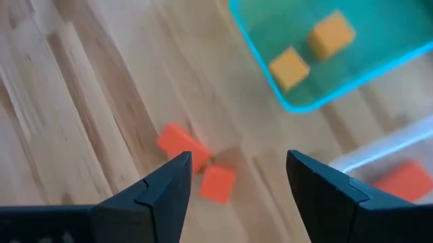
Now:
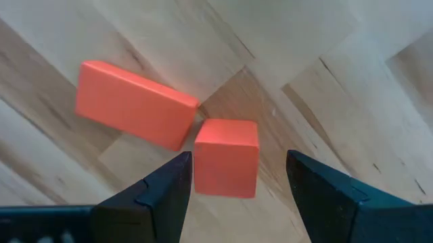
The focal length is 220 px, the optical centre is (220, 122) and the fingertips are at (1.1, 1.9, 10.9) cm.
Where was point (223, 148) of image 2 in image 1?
[217, 175]
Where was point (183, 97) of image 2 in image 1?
[205, 150]
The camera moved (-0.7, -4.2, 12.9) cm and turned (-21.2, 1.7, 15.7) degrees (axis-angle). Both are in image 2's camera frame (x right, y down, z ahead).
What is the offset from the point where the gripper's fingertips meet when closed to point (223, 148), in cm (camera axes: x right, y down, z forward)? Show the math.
Same point in image 1: (217, 175)
Lens distortion: small
Corrected for the turn = (217, 175) rotated by (21.2, -1.7, -15.7) degrees = (214, 93)
Parallax in y = 93 - 148 = -55 px
Pixels from centre = 93 - 122 = -29 px
Depth = (focal length * move down - pixels from centre * move ahead) / parallax = (220 * (-4.2) - (-29) * 12.9) / (-55) = (-924 - (-374.1)) / (-55) = -549.9 / (-55) = 10.0 cm
Right of the camera = (x - centre x) * depth / focal length = (223 - 220) * 10.0 / 220 = 0.1 cm
Down from the camera = (y - centre y) * depth / focal length = (148 - 122) * 10.0 / 220 = 1.2 cm
From the fingertips = (right, down, depth) - fingertips = (0.1, 1.2, 10.0) - (1.1, 1.9, 10.9) = (-1.0, -0.7, -0.9) cm
If I closed now, would that point be between the fingertips? yes
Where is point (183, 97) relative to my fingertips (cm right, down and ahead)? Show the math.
Same point in image 1: (205, 150)
Lens distortion: small
Corrected for the turn = (205, 150) rotated by (21.2, -1.7, -15.7) degrees = (195, 72)
Parallax in y = 72 - 97 = -25 px
Pixels from centre = 72 - 122 = -50 px
Depth = (focal length * move down - pixels from centre * move ahead) / parallax = (220 * (-4.2) - (-50) * 12.9) / (-25) = (-924 - (-645)) / (-25) = -279 / (-25) = 11.2 cm
Right of the camera = (x - centre x) * depth / focal length = (183 - 220) * 11.2 / 220 = -1.9 cm
Down from the camera = (y - centre y) * depth / focal length = (97 - 122) * 11.2 / 220 = -1.3 cm
From the fingertips = (right, down, depth) - fingertips = (-1.9, -1.3, 11.2) - (1.1, 1.9, 10.9) = (-3.0, -3.2, 0.3) cm
If I closed now, would that point be between the fingertips? no
